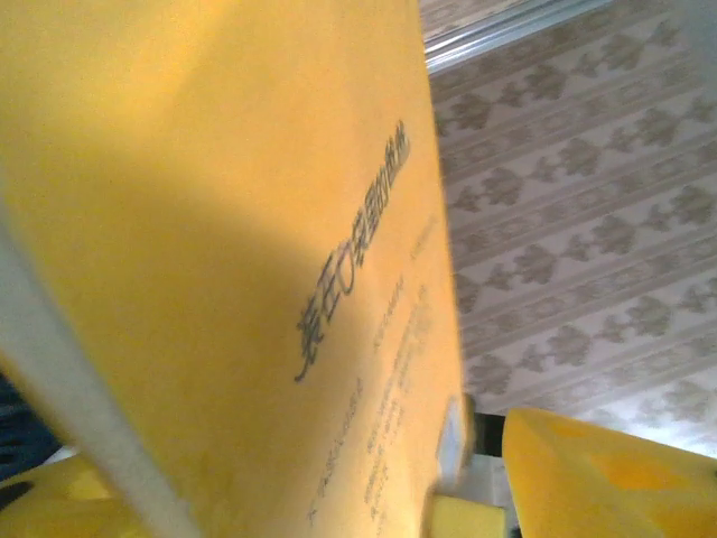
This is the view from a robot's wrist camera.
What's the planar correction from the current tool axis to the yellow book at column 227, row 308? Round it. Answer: Left 0.02 metres / up 0.04 metres
